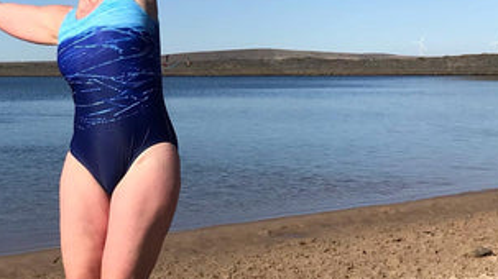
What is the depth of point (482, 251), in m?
8.75
